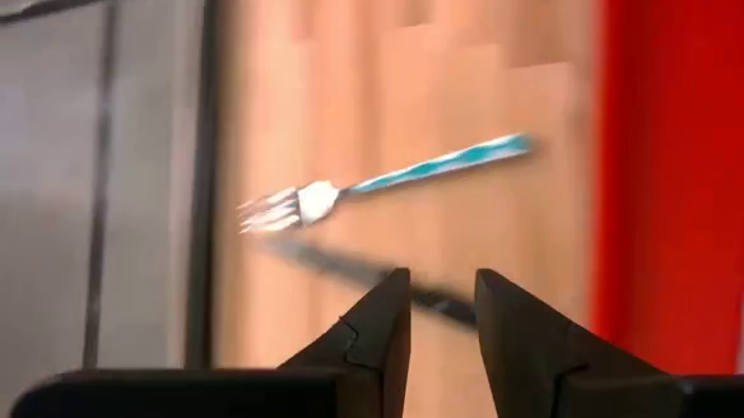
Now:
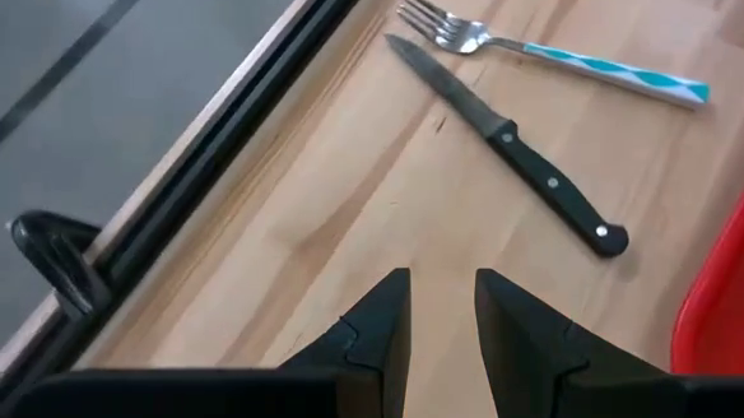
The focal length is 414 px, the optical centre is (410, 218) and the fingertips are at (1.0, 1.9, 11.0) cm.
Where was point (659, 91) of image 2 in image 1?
[484, 165]
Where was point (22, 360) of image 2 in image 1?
out of view
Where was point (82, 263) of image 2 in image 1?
out of view
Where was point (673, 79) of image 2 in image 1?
[491, 145]
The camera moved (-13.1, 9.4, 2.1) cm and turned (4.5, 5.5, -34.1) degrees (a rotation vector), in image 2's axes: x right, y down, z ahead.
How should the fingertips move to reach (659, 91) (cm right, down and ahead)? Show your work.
Match in image 1: (484, 165)
Lens distortion: small
Without the rotation = (484, 165) rotated by (-4.5, -5.5, 34.1) degrees = (453, 235)
Parallax in x = 453 - 659 = -206 px
Pixels from centre = 453 - 410 = 43 px
Depth = (focal length × move right - pixels from centre × move ahead) / parallax = (414 × (-13.1) - 43 × 2.1) / (-206) = (-5423.4 - 90.3) / (-206) = -5513.7 / (-206) = 26.8 cm
Right of the camera ≈ 16.4 cm
Down from the camera ≈ -8.3 cm
From the fingertips = (right, down, depth) - fingertips = (16.4, -8.3, 26.8) - (1.0, 1.9, 11.0) = (15.4, -10.2, 15.8) cm
Between the fingers? no
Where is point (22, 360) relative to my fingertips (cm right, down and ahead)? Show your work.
Match in image 1: out of view, so can't triangulate
Depth by eye ≈ 23.3 cm
Right of the camera ≈ -22.1 cm
Down from the camera ≈ 8.0 cm
From the fingertips = (right, down, depth) - fingertips = (-22.1, 8.0, 23.3) - (1.0, 1.9, 11.0) = (-23.1, 6.1, 12.3) cm
Between the fingers? no
